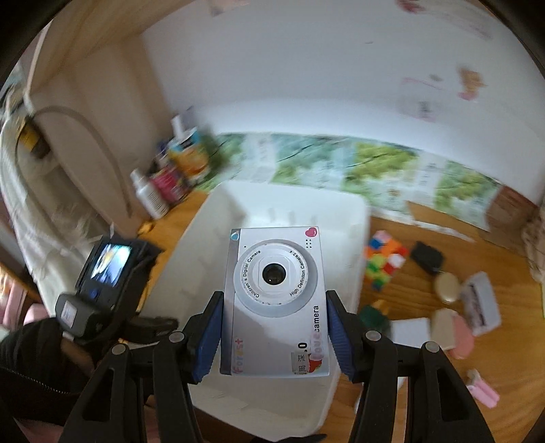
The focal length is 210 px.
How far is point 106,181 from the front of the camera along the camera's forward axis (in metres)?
0.33

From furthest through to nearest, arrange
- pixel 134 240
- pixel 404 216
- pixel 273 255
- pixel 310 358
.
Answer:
pixel 404 216 > pixel 134 240 > pixel 273 255 > pixel 310 358

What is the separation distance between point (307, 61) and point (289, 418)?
0.54m

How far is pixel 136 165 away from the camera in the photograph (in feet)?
1.28

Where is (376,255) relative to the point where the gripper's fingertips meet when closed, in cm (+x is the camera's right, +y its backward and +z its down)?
(13.5, -13.2, -1.6)

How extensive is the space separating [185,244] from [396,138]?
1.355 feet

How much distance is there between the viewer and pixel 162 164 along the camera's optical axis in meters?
0.39

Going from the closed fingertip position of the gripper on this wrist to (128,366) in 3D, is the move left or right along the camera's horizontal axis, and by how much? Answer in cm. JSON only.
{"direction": "left", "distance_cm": 5.5}

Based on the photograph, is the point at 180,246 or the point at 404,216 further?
the point at 404,216

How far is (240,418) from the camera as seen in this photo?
0.17 m

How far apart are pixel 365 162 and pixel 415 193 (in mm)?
133

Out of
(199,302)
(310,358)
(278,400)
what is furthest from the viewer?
(199,302)

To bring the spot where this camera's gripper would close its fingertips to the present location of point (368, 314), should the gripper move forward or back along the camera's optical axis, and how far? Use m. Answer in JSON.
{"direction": "forward", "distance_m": 0.105}

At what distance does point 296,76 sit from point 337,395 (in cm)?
50.5

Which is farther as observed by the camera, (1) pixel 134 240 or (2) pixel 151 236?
(2) pixel 151 236

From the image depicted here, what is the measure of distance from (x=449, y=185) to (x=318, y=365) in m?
0.46

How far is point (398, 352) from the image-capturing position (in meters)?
0.07

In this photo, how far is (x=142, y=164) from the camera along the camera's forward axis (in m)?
0.40

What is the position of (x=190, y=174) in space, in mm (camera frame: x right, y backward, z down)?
(-211, -474, -163)

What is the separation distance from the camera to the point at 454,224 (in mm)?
324

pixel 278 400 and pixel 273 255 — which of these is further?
pixel 278 400

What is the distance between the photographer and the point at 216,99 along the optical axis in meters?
0.38

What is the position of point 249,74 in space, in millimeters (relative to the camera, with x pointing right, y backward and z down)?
(-50, -311, -321)

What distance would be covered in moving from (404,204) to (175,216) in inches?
20.17

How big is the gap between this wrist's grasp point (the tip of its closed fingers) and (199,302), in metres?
0.24

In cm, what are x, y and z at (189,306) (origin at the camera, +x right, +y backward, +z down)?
(-14.1, -31.3, 10.8)

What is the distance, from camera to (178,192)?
46.9 cm
